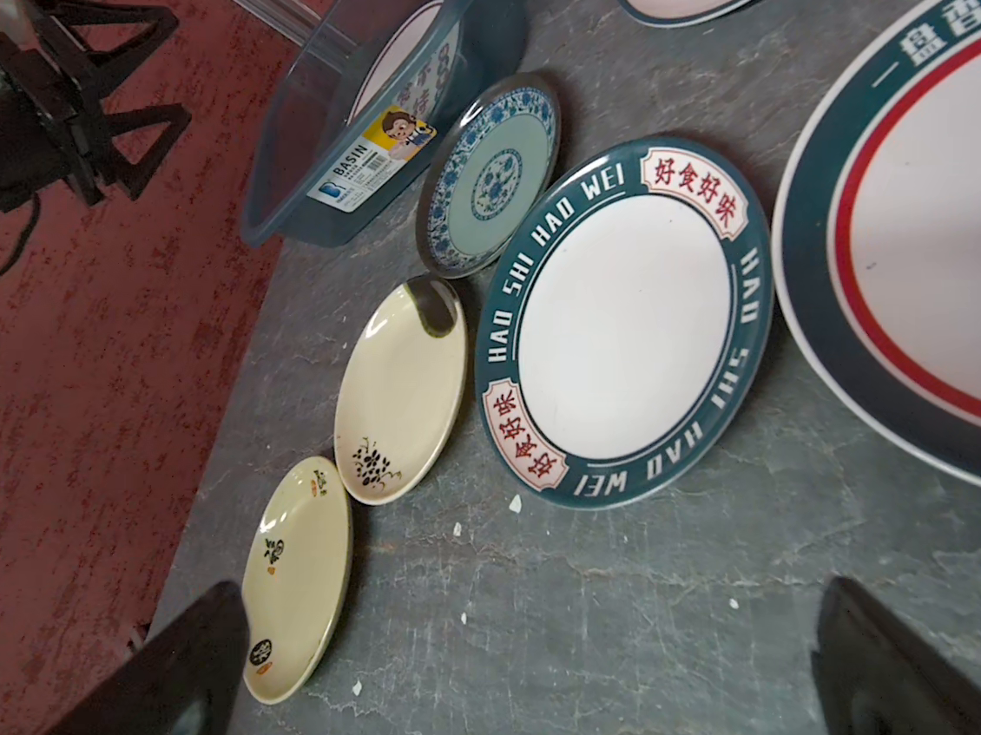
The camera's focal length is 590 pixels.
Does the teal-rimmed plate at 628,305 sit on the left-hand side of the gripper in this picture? Nope.
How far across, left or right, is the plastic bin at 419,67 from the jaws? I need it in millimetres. 67 millimetres to the left.
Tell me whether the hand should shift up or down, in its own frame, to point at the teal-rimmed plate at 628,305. Down.
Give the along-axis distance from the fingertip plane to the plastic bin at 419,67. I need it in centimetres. 37.2 centimetres.
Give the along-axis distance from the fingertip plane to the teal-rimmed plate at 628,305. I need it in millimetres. 201 millimetres.
